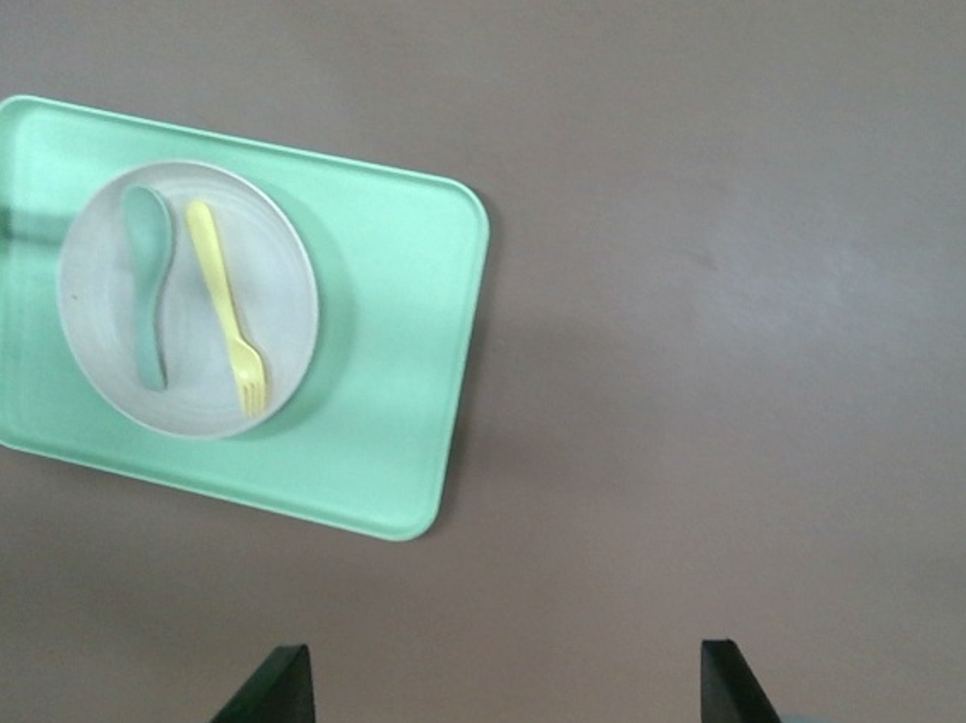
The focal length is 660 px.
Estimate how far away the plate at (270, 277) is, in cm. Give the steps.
Physical size: about 19.9 cm
Edges: (188, 163), (188, 436)
Apparent size = 436 - 163 = 273 px
Distance from the camera = focal length * physical size / apparent size = 660 * 19.9 / 273 = 48.1 cm
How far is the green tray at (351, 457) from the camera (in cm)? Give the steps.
Physical size: about 26.7 cm
Edges: (183, 487), (252, 142)
Apparent size = sqrt((252 - 183)^2 + (487 - 142)^2) = 352 px
Distance from the camera = focal length * physical size / apparent size = 660 * 26.7 / 352 = 50.1 cm
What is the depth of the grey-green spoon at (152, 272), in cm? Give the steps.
Physical size: about 14.5 cm
Edges: (145, 187), (163, 388)
Apparent size = sqrt((163 - 145)^2 + (388 - 187)^2) = 202 px
Distance from the camera = focal length * physical size / apparent size = 660 * 14.5 / 202 = 47.4 cm
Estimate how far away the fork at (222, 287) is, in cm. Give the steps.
Physical size: about 15.7 cm
Edges: (197, 201), (260, 412)
Apparent size = sqrt((260 - 197)^2 + (412 - 201)^2) = 220 px
Distance from the camera = focal length * physical size / apparent size = 660 * 15.7 / 220 = 47.1 cm
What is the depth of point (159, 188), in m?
0.466
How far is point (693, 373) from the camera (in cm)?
45.8
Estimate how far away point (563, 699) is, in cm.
51.1
